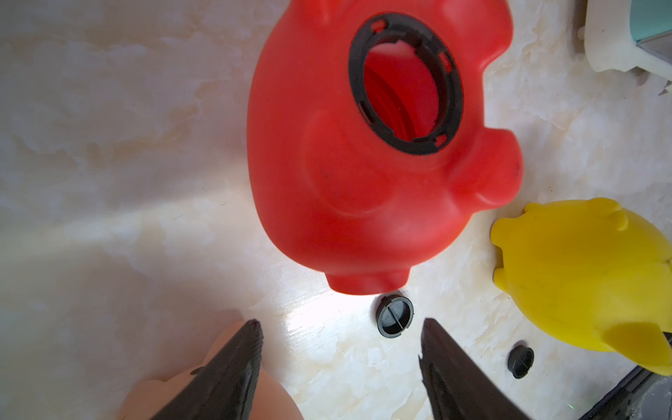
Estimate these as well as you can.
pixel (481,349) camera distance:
26.0 centimetres
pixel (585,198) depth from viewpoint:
29.1 centimetres
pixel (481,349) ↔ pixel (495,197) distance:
26.8 centimetres
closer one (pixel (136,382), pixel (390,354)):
Pixel (136,382)
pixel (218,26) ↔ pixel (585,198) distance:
41.5 centimetres
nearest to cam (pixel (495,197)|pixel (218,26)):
Pixel (495,197)
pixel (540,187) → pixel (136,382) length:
38.0 centimetres
